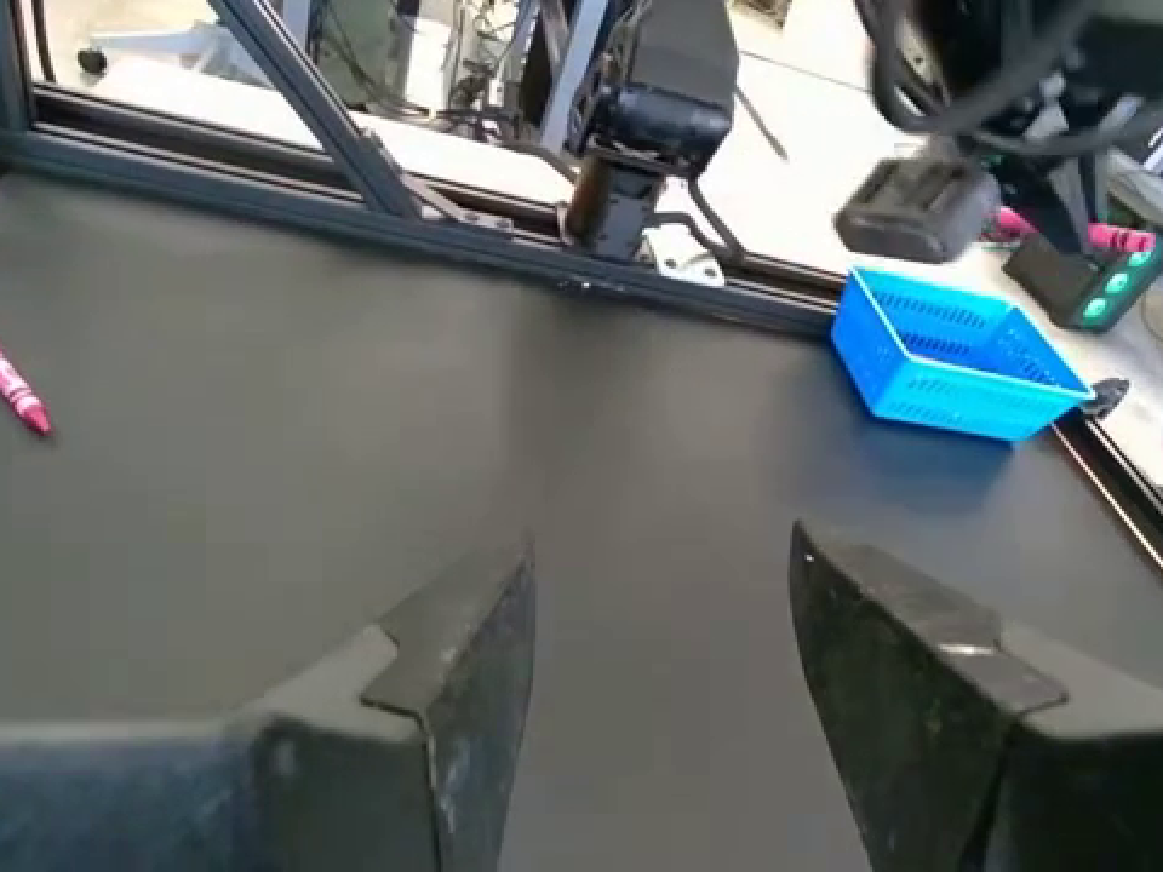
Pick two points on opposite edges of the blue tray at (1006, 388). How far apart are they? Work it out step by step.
Real span ~ 17.4 cm
Edges: (834, 334), (1092, 391)
Span in the image = sqrt((1092 - 834)**2 + (391 - 334)**2) = 264 px
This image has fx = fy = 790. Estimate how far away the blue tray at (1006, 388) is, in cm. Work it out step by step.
Depth = focal length * real span / span in the image = 790 * 17.4 / 264 = 52.1 cm
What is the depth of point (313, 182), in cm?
49.2
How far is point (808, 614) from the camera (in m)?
0.095
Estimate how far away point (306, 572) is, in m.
0.306
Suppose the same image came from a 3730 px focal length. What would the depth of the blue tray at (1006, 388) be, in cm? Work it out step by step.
Depth = focal length * real span / span in the image = 3730 * 17.4 / 264 = 245.8 cm
